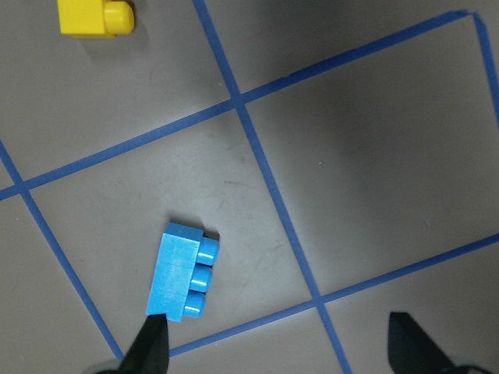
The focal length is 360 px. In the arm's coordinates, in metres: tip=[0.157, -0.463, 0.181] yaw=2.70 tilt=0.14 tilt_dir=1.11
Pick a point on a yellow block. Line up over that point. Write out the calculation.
Yellow block: at (83, 19)
Going straight down, the gripper lands at: (264, 198)
Gap right in the image: about -0.152 m
Gap up in the image: about 0.160 m
Image right, in the arm's axes = (cos(yaw), sin(yaw)) = (cos(2.70), sin(2.70)) = (-0.904, 0.427)
Image up, in the arm's axes = (-sin(yaw), cos(yaw)) = (-0.427, -0.904)
Move = gap right * image right + gap up * image up = -0.152 * (-0.904, 0.427) + 0.160 * (-0.427, -0.904) = (0.069, -0.210) m
Goal = tip + move = (0.157, -0.463) + (0.069, -0.210) = (0.226, -0.673) m
Distance to move = sqrt(0.069^2 + (-0.210)^2) = 0.221 m
Lined up already (within 0.02 m)? 0.221 >= 0.02, so no
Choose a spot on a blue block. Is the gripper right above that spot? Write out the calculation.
Blue block: at (188, 255)
Going straight down, the gripper lands at: (264, 198)
Gap right in the image: about -0.075 m
Gap up in the image: about -0.054 m
Image right, in the arm's axes = (cos(yaw), sin(yaw)) = (cos(2.70), sin(2.70)) = (-0.904, 0.427)
Image up, in the arm's axes = (-sin(yaw), cos(yaw)) = (-0.427, -0.904)
Move = gap right * image right + gap up * image up = -0.075 * (-0.904, 0.427) + (-0.054) * (-0.427, -0.904) = (0.091, 0.017) m
Goal = tip + move = (0.157, -0.463) + (0.091, 0.017) = (0.248, -0.446) m
Distance to move = sqrt(0.091^2 + 0.017^2) = 0.093 m
Lined up (within 0.02 m)? 0.093 >= 0.02, so no
